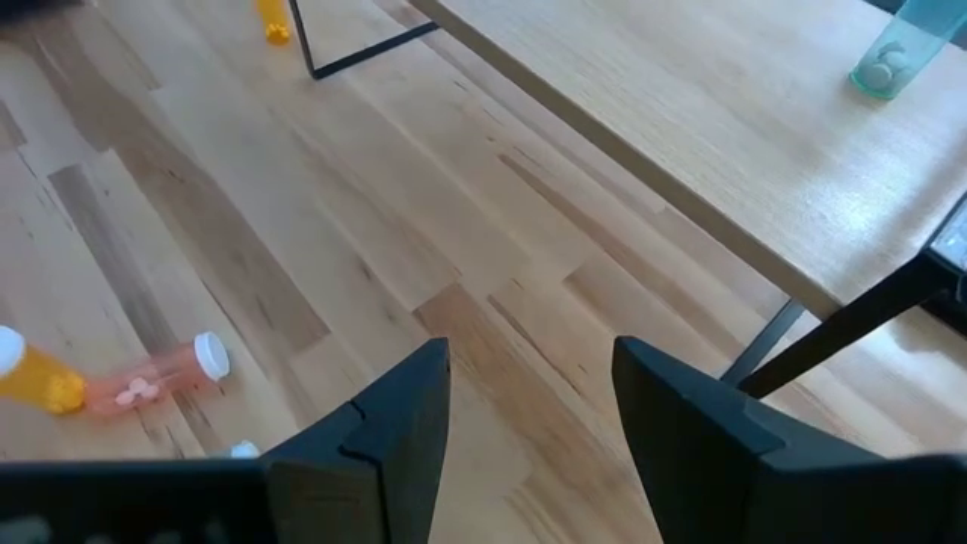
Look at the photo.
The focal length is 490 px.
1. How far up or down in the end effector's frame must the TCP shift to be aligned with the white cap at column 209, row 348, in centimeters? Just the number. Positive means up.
-7.3
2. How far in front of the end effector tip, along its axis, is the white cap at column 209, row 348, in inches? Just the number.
5.2
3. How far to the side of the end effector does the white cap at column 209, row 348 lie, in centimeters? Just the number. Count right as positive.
-16.3
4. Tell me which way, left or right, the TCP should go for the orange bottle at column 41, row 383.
left
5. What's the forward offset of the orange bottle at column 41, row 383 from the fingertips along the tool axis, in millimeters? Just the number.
107
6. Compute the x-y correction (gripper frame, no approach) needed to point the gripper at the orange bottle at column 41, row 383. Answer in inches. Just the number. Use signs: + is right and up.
(-9.2, -3.1)
